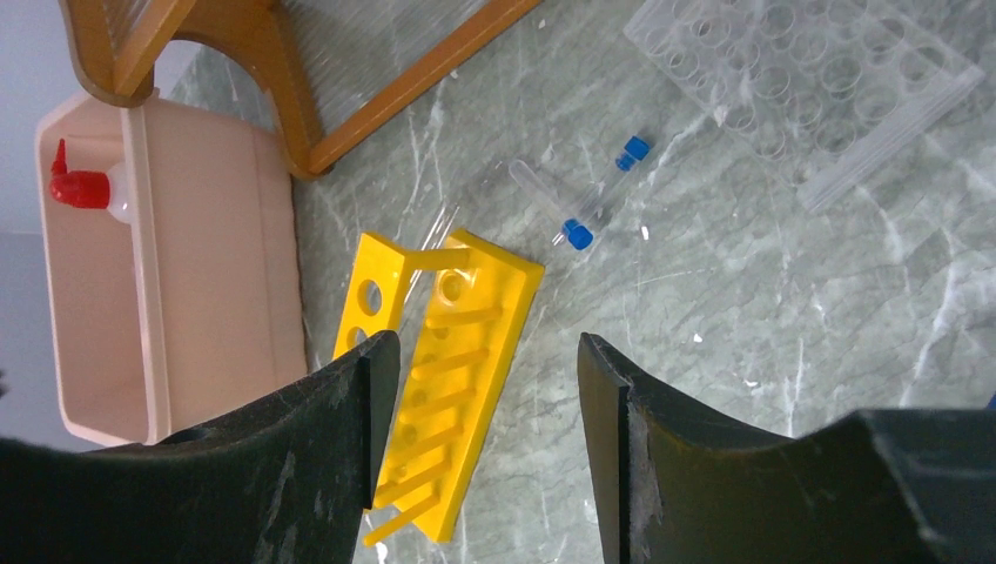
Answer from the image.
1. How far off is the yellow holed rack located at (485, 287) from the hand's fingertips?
20.2 cm.
